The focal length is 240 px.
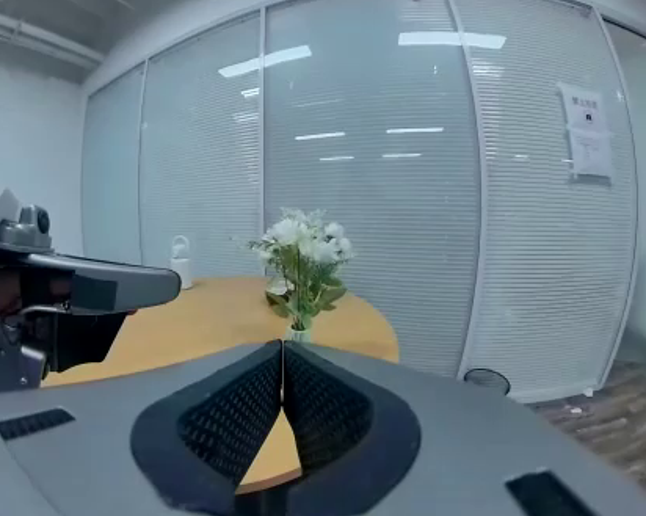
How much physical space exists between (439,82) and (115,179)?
2364mm

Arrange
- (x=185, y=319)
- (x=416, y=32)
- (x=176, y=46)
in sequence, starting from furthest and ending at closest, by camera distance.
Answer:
(x=176, y=46) → (x=416, y=32) → (x=185, y=319)

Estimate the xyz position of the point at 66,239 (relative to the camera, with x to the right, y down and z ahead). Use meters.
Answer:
(-2.491, -0.104, 1.530)

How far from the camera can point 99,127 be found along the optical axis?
1.40m

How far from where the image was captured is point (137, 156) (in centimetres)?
134.6

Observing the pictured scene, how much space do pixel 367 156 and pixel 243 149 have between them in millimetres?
673

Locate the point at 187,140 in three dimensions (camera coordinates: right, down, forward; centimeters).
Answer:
(-85.4, -74.4, 123.5)

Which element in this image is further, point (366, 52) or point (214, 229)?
point (214, 229)

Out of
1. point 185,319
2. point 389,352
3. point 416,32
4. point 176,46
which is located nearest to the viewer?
point 389,352

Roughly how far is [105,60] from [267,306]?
2.90 meters

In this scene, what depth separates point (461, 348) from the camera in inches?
44.48

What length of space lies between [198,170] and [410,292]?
137.3 cm

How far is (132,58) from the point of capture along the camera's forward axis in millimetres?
1201

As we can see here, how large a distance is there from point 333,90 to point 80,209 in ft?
8.53

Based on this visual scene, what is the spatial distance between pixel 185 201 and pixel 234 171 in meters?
0.41

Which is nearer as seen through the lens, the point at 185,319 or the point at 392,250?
the point at 185,319

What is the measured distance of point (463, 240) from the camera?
41.03 inches

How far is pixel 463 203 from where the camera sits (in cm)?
101.1

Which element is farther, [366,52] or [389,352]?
[366,52]

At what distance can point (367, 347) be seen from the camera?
0.56 m

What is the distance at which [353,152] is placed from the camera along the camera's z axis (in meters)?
1.07

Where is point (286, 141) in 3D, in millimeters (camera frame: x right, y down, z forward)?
(-181, -601, 1124)

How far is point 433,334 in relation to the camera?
3.768 feet
